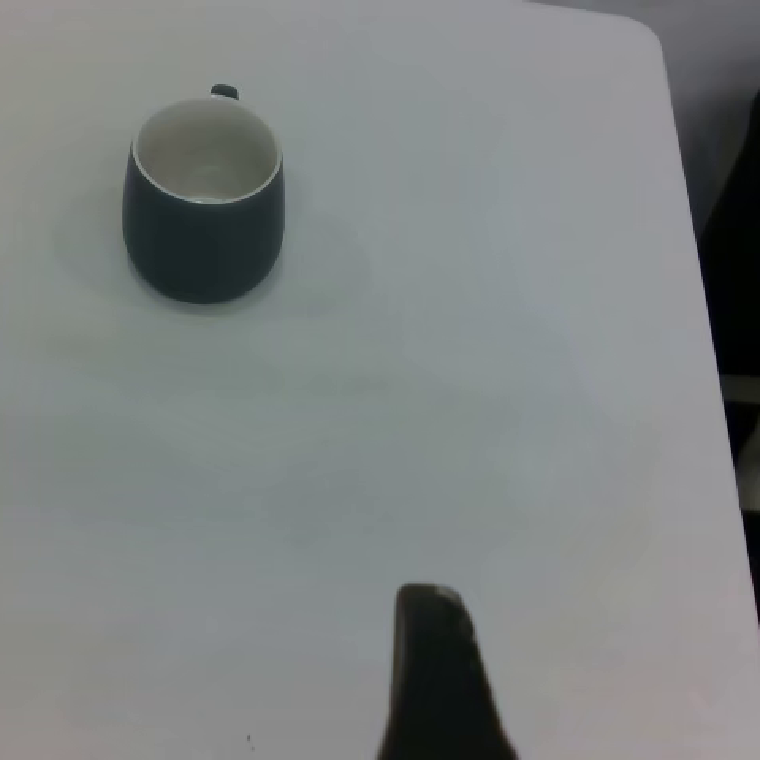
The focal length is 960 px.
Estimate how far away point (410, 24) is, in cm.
68.8
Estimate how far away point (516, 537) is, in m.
0.496
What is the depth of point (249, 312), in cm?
55.6
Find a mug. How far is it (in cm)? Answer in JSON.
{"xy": [205, 174], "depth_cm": 58.2}
